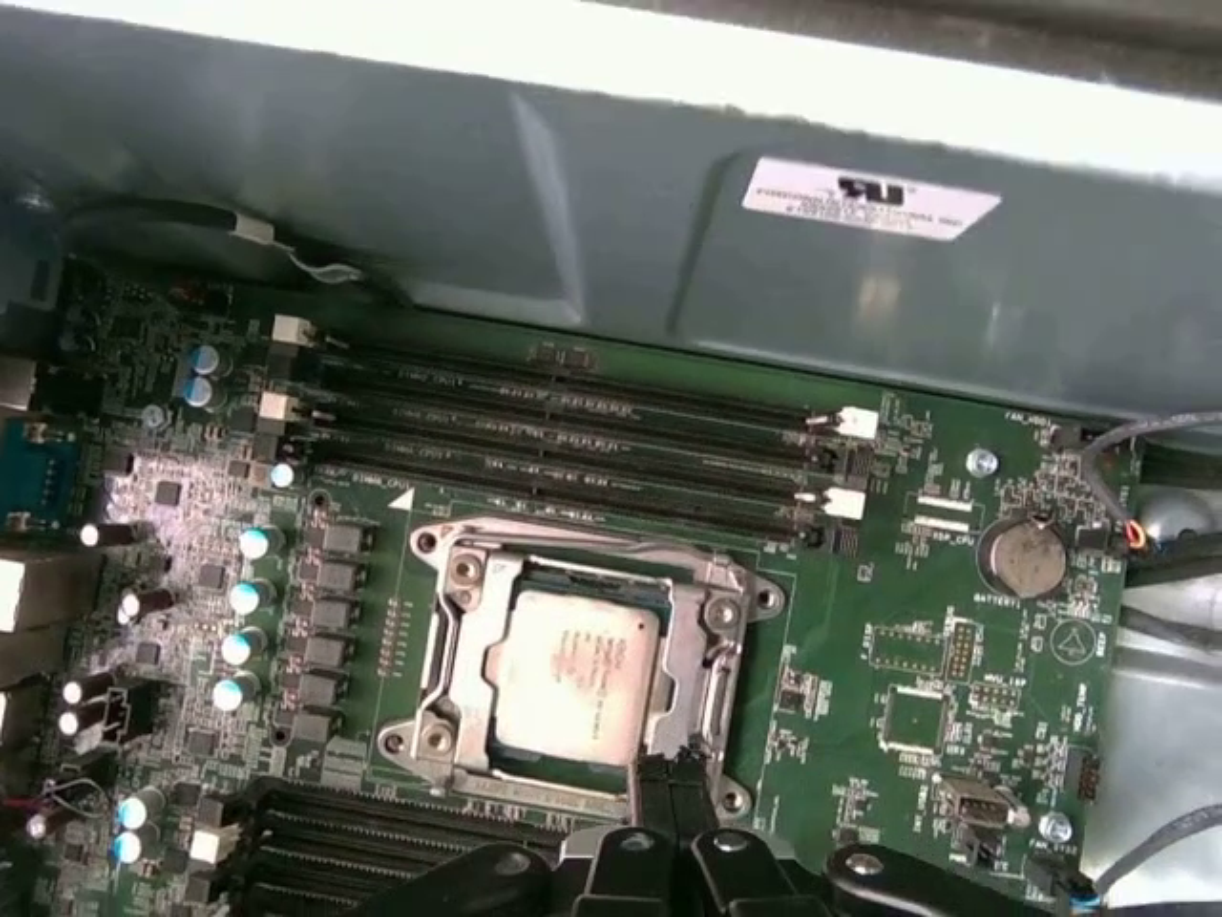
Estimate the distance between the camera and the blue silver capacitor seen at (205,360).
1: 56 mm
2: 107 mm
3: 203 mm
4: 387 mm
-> 3
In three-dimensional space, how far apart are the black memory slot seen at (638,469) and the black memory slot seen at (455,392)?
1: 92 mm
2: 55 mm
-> 2
